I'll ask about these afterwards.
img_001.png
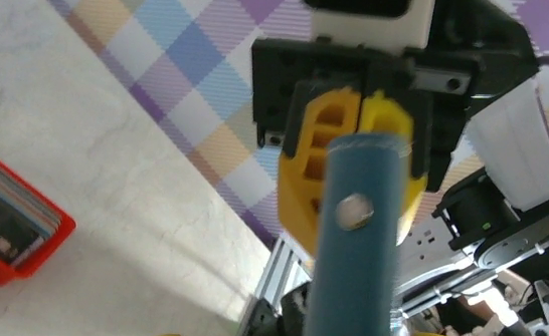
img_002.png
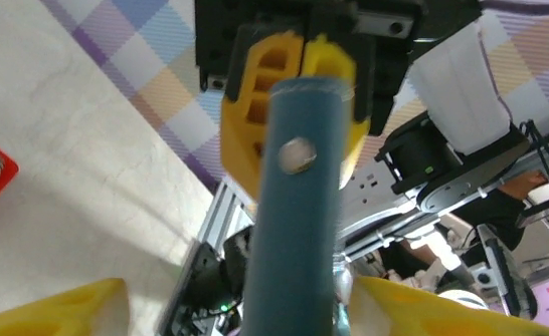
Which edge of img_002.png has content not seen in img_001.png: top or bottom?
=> bottom
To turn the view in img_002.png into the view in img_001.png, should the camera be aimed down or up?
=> up
